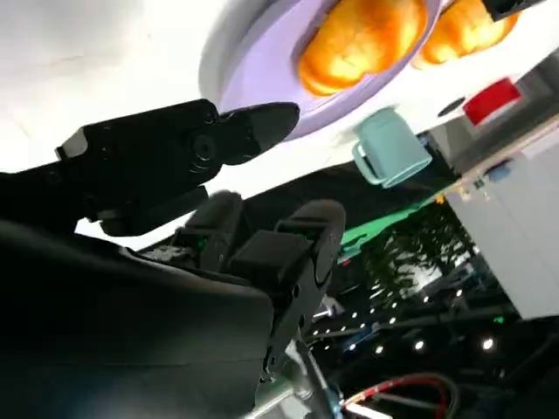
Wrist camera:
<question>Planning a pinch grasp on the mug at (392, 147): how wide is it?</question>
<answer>approximately 9.2 centimeters</answer>
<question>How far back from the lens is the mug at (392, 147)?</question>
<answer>approximately 47.7 centimeters</answer>
